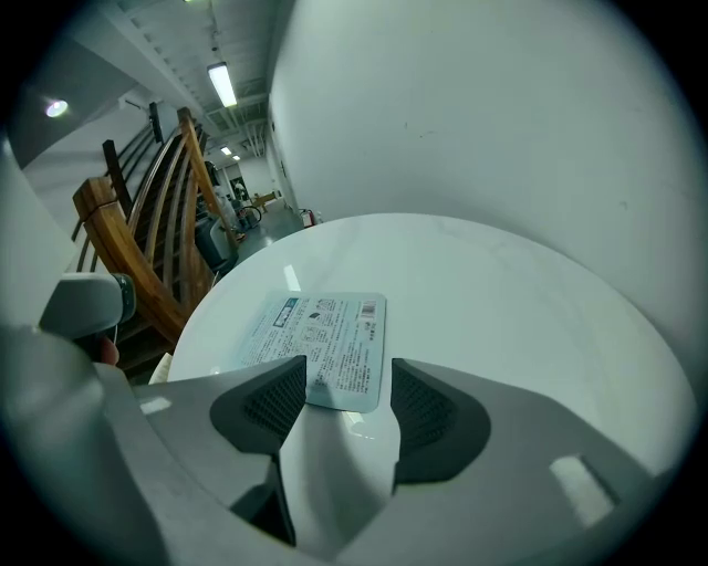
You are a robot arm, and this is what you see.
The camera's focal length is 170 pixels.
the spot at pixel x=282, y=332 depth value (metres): 0.145
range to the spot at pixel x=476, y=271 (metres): 0.169
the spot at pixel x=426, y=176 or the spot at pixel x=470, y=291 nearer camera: spot at pixel x=470, y=291
